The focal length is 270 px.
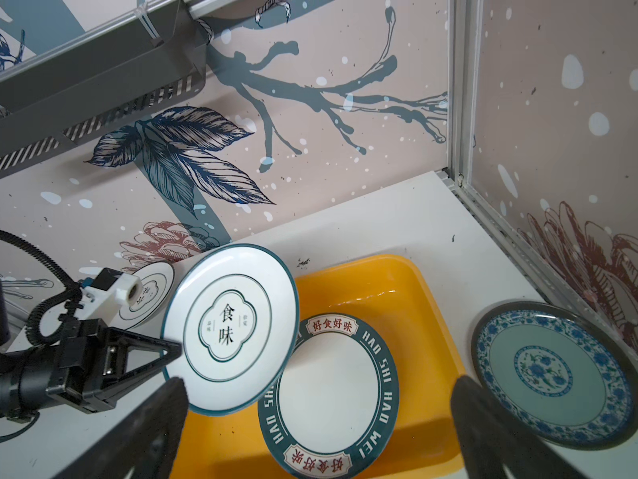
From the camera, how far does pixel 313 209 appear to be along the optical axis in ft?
2.188

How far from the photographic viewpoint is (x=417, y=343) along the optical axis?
374mm

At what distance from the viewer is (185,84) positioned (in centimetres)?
33.4

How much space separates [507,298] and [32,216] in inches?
36.63

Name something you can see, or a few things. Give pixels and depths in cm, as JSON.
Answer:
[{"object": "blue-green patterned plate", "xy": [555, 374], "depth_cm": 31.1}]

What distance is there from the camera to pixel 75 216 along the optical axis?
0.601 metres

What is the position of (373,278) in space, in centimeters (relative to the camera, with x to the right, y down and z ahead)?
(8.7, 5.7, 42.5)

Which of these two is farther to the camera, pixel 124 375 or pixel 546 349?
pixel 546 349

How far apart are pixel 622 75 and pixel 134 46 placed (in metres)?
0.575

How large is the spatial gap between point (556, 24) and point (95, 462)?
47.5 centimetres

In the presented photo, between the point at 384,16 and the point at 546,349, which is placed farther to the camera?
the point at 384,16

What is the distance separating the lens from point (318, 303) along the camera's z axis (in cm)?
45.4

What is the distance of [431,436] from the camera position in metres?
0.305

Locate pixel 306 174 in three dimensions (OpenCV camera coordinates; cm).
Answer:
(-2.9, -13.8, 61.1)

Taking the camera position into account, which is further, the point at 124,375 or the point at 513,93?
the point at 513,93

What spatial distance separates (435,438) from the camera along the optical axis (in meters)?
0.301

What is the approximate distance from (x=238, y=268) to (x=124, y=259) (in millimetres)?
518

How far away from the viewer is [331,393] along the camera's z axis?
327mm
